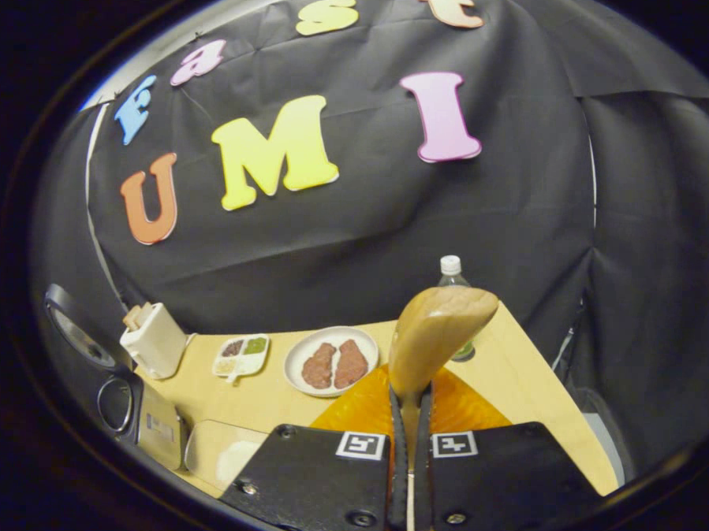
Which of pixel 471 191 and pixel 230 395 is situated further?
pixel 471 191

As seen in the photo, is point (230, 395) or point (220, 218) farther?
point (220, 218)

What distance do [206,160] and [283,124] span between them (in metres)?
0.274

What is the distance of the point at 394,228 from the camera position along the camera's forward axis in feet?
2.199

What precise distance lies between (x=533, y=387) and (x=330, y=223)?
2.101ft

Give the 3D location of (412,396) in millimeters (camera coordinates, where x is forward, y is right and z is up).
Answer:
(103, 24, -71)

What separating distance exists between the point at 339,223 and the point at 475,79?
0.628 meters

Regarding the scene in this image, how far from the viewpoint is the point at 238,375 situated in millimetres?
518

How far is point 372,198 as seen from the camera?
64.6 centimetres

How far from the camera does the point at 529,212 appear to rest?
1.925 feet

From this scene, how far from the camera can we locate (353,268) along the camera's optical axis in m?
0.726

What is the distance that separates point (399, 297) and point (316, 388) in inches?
16.18

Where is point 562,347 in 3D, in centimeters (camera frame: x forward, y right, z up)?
(77.3, 88.1, -42.0)

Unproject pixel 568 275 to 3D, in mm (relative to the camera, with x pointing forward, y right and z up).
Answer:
(628, 707, -40)

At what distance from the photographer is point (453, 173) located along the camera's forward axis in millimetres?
595

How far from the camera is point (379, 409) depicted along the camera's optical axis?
91mm

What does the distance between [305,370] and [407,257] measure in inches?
16.98

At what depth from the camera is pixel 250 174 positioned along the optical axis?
65.8 cm

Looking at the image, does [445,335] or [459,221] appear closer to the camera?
[445,335]

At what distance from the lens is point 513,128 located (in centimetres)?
50.9

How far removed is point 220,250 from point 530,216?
3.096 feet

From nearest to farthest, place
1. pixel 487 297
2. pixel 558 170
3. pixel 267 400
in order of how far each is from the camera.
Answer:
1. pixel 487 297
2. pixel 267 400
3. pixel 558 170

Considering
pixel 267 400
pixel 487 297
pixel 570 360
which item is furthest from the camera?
pixel 570 360
